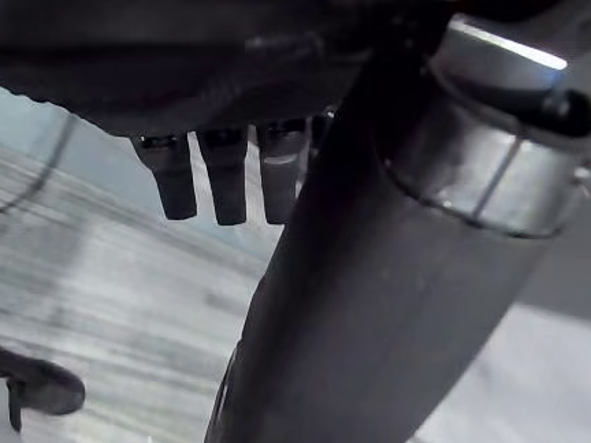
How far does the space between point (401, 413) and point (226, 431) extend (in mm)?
38

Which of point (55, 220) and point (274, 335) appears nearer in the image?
point (274, 335)

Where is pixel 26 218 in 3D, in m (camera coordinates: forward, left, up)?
(0.591, 0.400, 0.005)

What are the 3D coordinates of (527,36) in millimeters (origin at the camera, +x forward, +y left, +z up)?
(50, -26, 21)

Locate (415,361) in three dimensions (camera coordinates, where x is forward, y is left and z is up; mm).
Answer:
(67, -19, -23)

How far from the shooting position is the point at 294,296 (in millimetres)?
68

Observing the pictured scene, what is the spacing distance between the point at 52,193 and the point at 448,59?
67.5cm

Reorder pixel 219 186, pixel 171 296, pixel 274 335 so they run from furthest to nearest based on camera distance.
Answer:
pixel 171 296
pixel 219 186
pixel 274 335

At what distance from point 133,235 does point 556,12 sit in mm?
687

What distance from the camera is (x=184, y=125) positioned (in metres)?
0.078

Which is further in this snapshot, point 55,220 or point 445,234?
point 55,220

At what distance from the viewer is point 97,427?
2.177 feet

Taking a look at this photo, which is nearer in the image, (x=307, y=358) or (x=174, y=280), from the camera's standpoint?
(x=307, y=358)

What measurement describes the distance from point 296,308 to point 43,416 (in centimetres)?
74.7

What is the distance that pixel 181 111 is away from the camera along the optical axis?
2.85 inches

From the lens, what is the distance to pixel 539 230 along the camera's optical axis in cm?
5.6

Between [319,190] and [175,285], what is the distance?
69.0 cm

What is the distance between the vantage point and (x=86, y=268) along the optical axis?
63.6 centimetres

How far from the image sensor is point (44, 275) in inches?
23.89

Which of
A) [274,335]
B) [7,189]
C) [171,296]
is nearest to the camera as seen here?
[274,335]

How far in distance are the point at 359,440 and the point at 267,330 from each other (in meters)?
0.029

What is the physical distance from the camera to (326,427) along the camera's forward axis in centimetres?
7.6

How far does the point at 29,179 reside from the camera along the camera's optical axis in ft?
1.933
